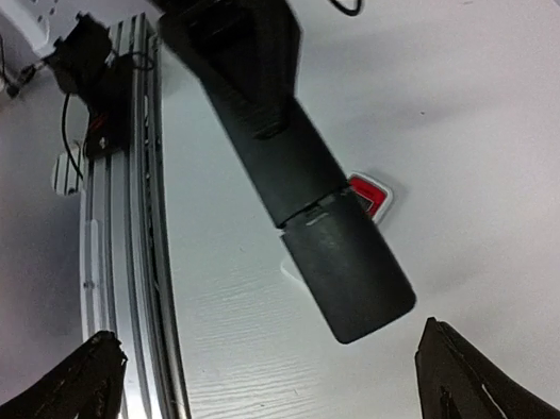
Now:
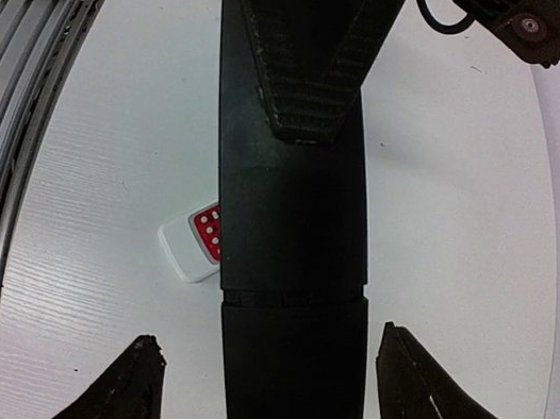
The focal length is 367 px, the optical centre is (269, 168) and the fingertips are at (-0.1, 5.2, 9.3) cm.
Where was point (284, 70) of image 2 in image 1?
[242, 106]
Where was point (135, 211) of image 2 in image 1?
[258, 264]
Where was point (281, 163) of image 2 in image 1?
[269, 150]
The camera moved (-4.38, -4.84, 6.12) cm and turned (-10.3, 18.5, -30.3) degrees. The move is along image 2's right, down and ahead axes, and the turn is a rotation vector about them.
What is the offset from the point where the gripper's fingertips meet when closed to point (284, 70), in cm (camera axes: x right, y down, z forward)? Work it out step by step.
Match in image 1: (242, 106)
Lens distortion: small
Without the rotation = (242, 106) rotated by (10.3, -18.5, 30.3) degrees = (176, -8)
Parallax in x = 176 − 284 = -108 px
Pixels from centre = 176 − 269 = -93 px
Depth = (focal length × move right − pixels from centre × move ahead) / parallax = (367 × (-4.38) − (-93) × 6.12) / (-108) = (-1607.46 − (-569.16)) / (-108) = -1038.3 / (-108) = 9.6 cm
Right of the camera = (x − centre x) × depth / focal length = (284 − 269) × 9.6 / 367 = 0.4 cm
Down from the camera = (y − centre y) × depth / focal length = (70 − 168) × 9.6 / 367 = -2.6 cm
From the fingertips = (right, down, depth) − fingertips = (0.4, -2.6, 9.6) − (-0.1, 5.2, 9.3) = (0.5, -7.8, 0.3) cm
Between the fingers? no
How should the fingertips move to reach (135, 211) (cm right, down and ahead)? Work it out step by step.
Match in image 1: (258, 264)
Lens distortion: small
Without the rotation = (258, 264) rotated by (10.3, -18.5, 30.3) degrees = (108, 152)
Parallax in y = 152 − 211 = -59 px
Pixels from centre = 152 − 168 = -16 px
Depth = (focal length × move down − pixels from centre × move ahead) / parallax = (367 × (-4.84) − (-16) × 6.12) / (-59) = (-1776.28 − (-97.92)) / (-59) = -1678.36 / (-59) = 28.4 cm
Right of the camera ≈ -10.9 cm
Down from the camera ≈ 3.5 cm
From the fingertips = (right, down, depth) − fingertips = (-10.9, 3.5, 28.4) − (-0.1, 5.2, 9.3) = (-10.8, -1.7, 19.1) cm
Between the fingers? no
